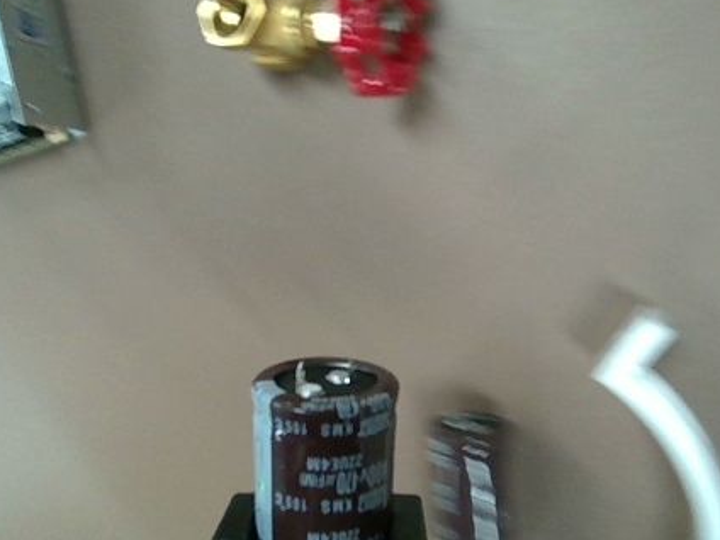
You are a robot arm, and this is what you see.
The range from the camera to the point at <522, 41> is 9.3 in.
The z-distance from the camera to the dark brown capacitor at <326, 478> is 5.0 in.
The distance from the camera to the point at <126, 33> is 11.6 in.
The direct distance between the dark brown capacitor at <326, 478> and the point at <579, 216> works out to 5.8 in.
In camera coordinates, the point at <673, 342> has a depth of 8.9 in.
